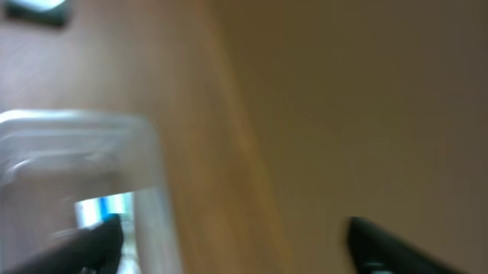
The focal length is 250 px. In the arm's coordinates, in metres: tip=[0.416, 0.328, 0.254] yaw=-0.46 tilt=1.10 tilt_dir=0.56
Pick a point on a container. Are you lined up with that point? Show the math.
Container: at (81, 170)
Going straight down, the gripper lands at: (66, 240)
Error right in the image ≈ -0.004 m
Error up in the image ≈ 0.078 m
Image right, in the arm's axes = (cos(yaw), sin(yaw)) = (cos(-0.46), sin(-0.46)) = (0.896, -0.444)
Image up, in the arm's axes = (-sin(yaw), cos(yaw)) = (0.444, 0.896)
Move = error right × image right + error up × image up = -0.004 × (0.896, -0.444) + 0.078 × (0.444, 0.896) = (0.031, 0.072) m
Goal = tip + move = (0.416, 0.328) + (0.031, 0.072) = (0.447, 0.400) m
Distance to move = √(0.031² + 0.072²) = 0.078 m
Lined up (within 0.02 m)? 0.078 ≥ 0.02, so no
